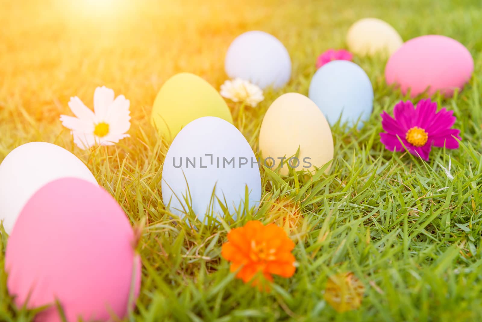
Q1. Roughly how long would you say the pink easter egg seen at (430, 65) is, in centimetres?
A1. My estimate is 6.2 cm.

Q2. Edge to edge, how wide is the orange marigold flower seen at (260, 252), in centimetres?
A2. Around 3.0 cm across.

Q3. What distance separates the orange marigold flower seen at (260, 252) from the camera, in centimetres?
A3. It's 20.2 cm away.

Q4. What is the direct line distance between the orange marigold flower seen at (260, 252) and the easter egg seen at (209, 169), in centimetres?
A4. Roughly 4.8 cm.

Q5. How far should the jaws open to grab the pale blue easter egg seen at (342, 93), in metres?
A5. I'd put it at 0.044 m.

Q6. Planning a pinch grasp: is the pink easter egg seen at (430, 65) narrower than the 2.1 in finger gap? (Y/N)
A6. Y.

